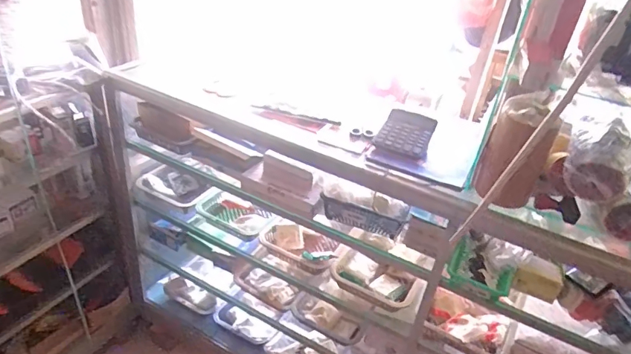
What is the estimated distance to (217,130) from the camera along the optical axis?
4.230 ft

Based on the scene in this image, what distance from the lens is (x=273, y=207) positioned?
1285 millimetres

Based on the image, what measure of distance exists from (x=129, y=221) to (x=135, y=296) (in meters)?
0.292

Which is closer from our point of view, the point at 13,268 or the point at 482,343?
the point at 482,343

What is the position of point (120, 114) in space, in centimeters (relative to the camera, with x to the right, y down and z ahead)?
(-59.1, -19.1, 139.2)

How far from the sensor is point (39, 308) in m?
1.458

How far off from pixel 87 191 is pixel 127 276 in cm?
35.8

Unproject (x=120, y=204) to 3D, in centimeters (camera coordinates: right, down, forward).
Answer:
(-69.0, 9.6, 162.4)

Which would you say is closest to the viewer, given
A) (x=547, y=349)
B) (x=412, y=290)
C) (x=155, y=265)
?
(x=547, y=349)

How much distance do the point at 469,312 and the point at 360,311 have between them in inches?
13.02

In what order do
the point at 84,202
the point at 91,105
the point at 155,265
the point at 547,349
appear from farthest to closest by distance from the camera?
the point at 155,265, the point at 84,202, the point at 91,105, the point at 547,349

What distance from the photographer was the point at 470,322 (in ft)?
3.830

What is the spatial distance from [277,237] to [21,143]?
801 mm

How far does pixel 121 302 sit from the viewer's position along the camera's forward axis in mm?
1680

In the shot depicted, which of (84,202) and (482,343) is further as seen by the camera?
(84,202)

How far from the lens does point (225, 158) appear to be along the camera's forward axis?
52.87 inches

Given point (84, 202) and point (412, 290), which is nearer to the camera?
point (412, 290)

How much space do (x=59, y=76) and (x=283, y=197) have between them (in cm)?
72.3

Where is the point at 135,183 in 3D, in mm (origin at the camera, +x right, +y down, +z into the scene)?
(-623, 22, 1582)

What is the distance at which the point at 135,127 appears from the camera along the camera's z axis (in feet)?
4.715

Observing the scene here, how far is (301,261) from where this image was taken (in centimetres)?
130.2

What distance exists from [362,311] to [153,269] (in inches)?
33.98

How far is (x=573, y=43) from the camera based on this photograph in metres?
0.940
